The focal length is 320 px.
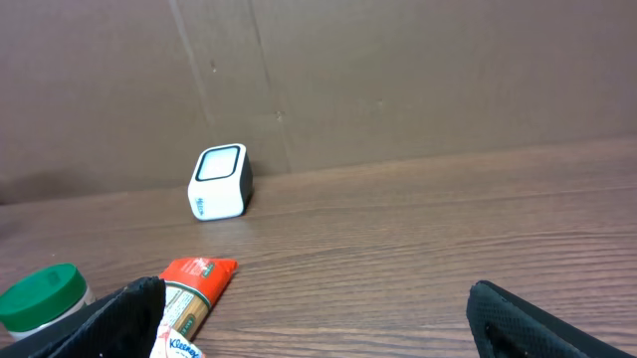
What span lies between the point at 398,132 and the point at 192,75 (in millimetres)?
404

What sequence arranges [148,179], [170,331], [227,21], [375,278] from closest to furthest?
[170,331] < [375,278] < [227,21] < [148,179]

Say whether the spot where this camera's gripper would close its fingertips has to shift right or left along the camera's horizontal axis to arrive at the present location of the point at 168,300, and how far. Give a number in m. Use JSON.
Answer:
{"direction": "left", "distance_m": 0.150}

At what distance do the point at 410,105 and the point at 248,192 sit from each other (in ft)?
1.071

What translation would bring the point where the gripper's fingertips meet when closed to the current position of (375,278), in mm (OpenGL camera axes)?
(66, -76, -258)

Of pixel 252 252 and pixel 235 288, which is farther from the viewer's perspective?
pixel 252 252

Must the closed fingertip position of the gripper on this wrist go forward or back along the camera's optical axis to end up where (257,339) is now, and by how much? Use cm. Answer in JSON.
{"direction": "forward", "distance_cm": 21.5}

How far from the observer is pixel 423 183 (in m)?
0.519

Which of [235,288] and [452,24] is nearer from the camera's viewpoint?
[235,288]

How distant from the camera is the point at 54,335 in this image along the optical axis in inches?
2.38

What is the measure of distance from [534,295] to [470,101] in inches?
14.17

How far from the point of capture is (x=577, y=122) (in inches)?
21.31

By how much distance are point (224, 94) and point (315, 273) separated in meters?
0.403

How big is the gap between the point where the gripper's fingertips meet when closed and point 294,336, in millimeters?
241

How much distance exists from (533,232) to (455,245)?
0.299 ft

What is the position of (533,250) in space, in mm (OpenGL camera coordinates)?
(236, -78, -346)

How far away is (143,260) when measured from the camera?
47.2 centimetres

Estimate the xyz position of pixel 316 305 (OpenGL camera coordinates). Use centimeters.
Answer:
(0.0, -13.3, -33.4)

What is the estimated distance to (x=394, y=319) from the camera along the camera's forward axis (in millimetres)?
301

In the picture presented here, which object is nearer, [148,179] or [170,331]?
[170,331]

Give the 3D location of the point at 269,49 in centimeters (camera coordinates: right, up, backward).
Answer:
(-8.2, 22.7, -56.8)

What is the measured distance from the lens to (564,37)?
493mm

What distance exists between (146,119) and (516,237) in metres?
0.685

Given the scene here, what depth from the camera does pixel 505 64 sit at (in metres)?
0.521

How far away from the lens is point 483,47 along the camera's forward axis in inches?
20.33

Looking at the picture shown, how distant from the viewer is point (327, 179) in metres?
0.601

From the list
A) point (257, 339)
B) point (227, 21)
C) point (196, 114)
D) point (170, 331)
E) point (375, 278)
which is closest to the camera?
point (170, 331)
